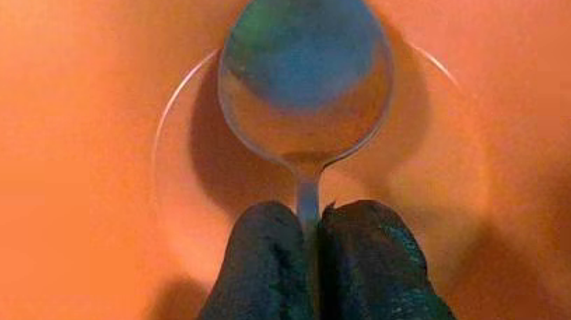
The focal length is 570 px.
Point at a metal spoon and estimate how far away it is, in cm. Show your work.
Position in the image: (305, 78)
Opposite edges: (224, 40), (372, 138)
Size in the image = sqrt((372 - 224)^2 + (138 - 40)^2) = 178 px
True size: about 4.3 cm
Depth = focal length * true size / size in the image = 570 * 4.3 / 178 = 13.8 cm
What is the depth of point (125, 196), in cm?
13.6
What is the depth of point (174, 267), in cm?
13.7
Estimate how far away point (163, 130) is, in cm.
14.1
